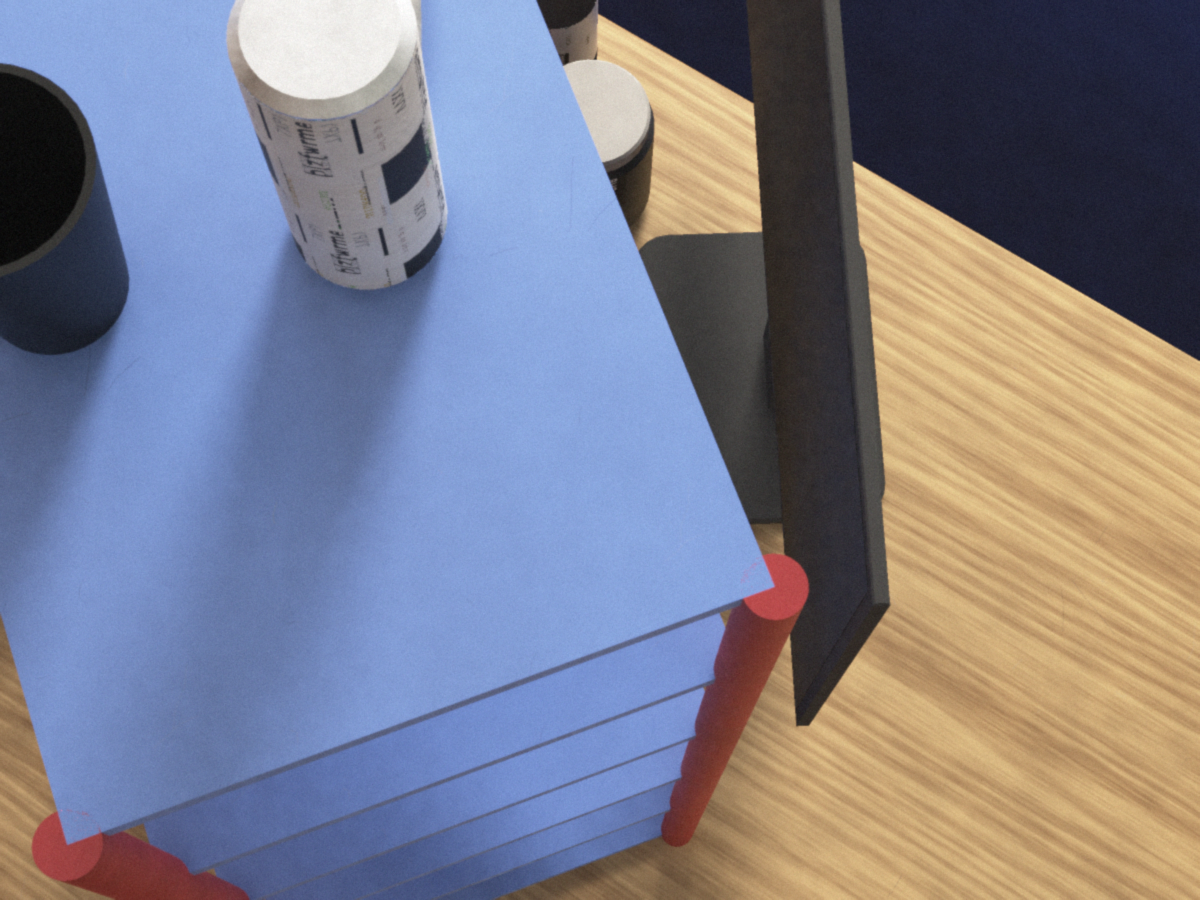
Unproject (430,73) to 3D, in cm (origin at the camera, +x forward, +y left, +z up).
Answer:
(68.8, 5.9, 13.2)

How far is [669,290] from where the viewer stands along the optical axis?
1.424m

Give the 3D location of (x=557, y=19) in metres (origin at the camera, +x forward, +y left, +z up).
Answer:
(1.356, 0.029, 0.297)

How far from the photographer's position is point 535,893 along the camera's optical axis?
130.7 cm

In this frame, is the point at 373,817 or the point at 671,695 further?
the point at 373,817

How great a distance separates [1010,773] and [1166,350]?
333 millimetres

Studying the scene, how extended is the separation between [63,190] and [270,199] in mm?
69

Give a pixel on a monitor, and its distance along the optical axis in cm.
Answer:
(804, 342), 109.4 cm

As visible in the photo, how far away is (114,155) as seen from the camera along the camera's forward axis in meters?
0.678

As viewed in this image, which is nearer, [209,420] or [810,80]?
[209,420]

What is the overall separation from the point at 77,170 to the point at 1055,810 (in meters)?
0.909

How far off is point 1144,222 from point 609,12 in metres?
0.621

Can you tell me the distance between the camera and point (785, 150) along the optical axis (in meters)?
1.152

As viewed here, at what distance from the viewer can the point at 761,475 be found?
138.3cm

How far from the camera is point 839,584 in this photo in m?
0.987

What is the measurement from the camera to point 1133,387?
141.5 centimetres

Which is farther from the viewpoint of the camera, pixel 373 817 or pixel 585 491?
pixel 373 817

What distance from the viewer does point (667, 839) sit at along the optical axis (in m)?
1.297
